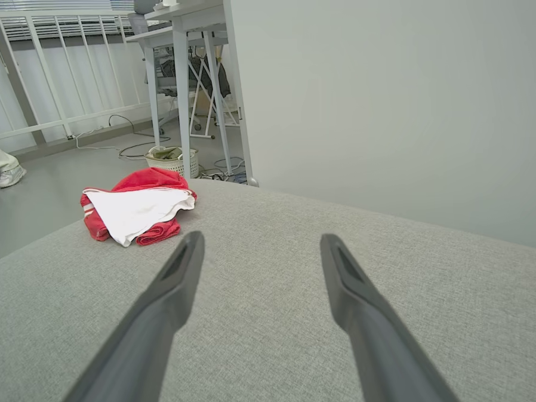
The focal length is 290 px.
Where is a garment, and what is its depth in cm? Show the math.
Pixel: (147, 203)
Opposite edges: (86, 227), (191, 190)
Size in pixels = sqrt((191 - 86)^2 + (227 - 190)^2) = 111 px
Physical size: about 16.5 cm
Distance from the camera = focal length * physical size / size in pixels = 290 * 16.5 / 111 = 43.1 cm
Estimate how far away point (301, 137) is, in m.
0.72
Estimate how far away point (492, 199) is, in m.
0.50
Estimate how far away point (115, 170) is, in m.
2.08
